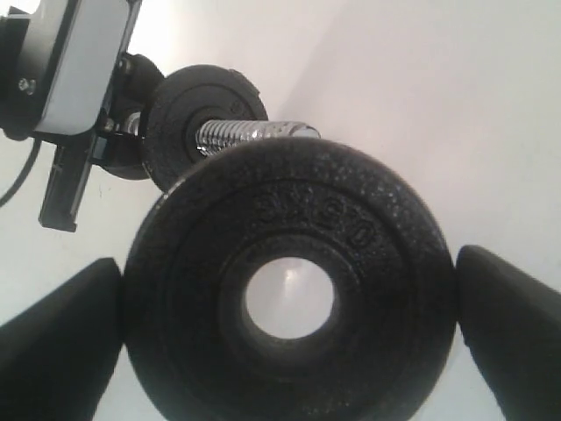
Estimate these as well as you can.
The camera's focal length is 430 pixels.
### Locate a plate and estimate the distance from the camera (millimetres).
column 377, row 290, 97 mm

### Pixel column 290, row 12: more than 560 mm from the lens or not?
no

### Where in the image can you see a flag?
not found

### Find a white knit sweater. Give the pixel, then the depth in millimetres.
not in view

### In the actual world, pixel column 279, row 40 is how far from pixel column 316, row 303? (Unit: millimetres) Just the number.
242

